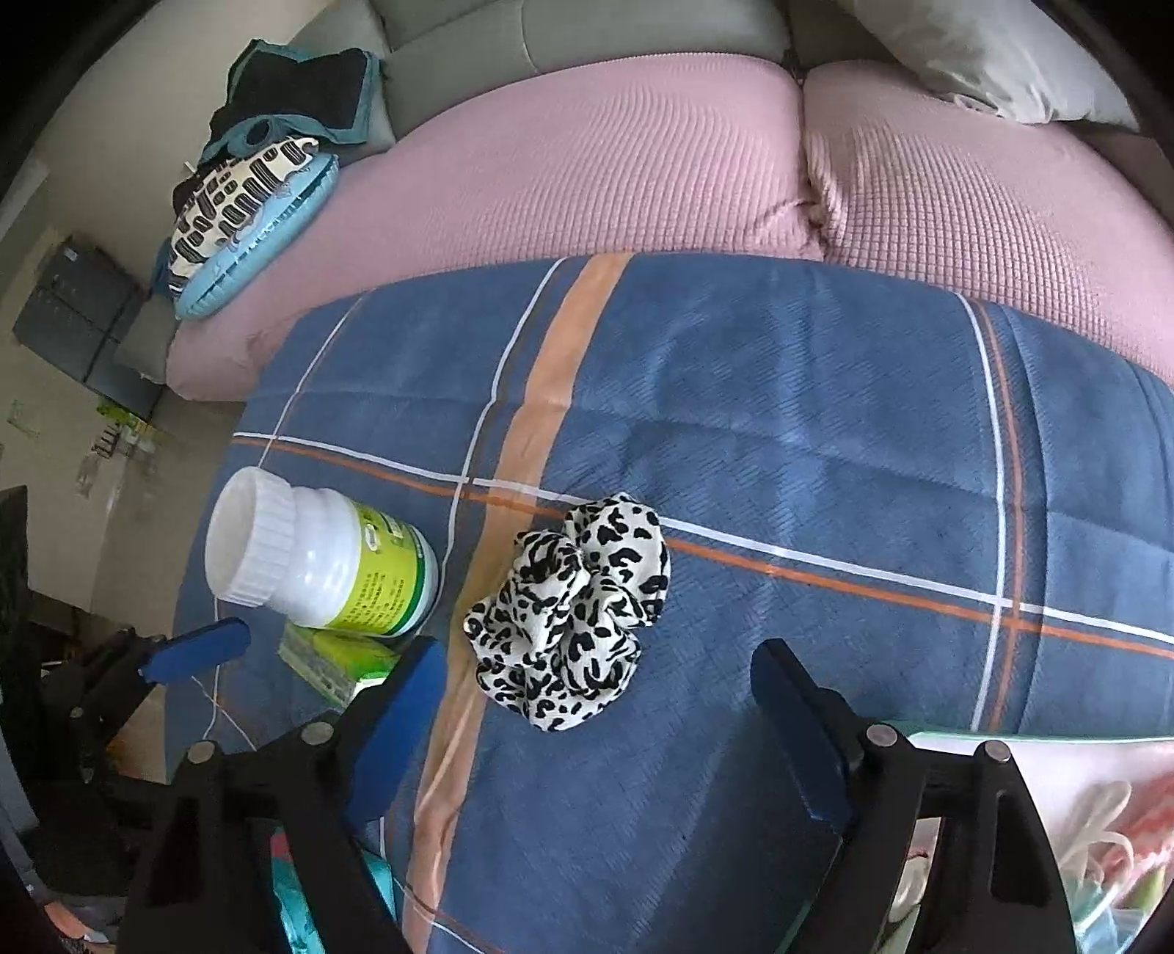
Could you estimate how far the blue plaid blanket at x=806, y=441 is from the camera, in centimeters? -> 15.7 cm.
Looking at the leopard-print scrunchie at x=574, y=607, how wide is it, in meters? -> I'd estimate 0.049 m.
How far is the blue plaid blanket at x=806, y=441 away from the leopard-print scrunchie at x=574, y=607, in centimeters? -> Approximately 10.6 cm.
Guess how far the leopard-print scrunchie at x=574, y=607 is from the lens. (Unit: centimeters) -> That's 13.5 cm.
